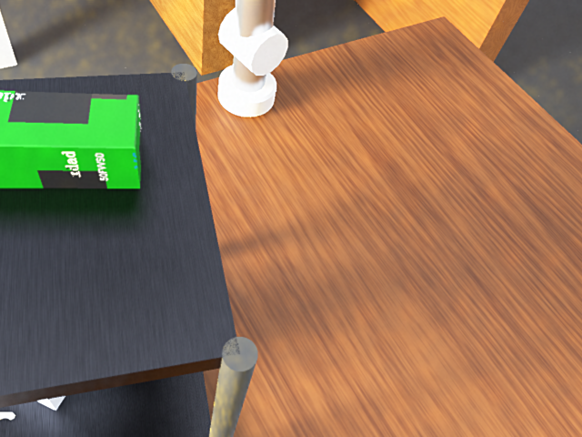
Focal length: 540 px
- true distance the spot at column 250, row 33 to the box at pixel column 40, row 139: 442 millimeters
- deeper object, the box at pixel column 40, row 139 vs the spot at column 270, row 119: the spot at column 270, row 119
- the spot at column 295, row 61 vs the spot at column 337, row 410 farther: the spot at column 295, row 61
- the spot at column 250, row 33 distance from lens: 686 millimeters
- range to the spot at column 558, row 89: 2002 millimeters
